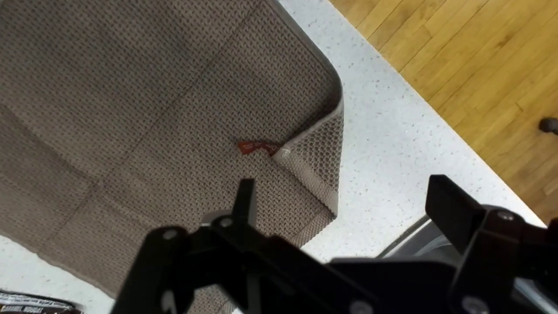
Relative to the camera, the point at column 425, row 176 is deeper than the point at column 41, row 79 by 0.08 meters.
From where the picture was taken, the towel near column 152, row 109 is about 0.28 meters away.
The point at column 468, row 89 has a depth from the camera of 1.23 meters.
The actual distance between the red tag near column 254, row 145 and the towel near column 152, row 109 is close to 0.09 meters.
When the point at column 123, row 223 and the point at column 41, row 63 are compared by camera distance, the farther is the point at column 123, row 223.
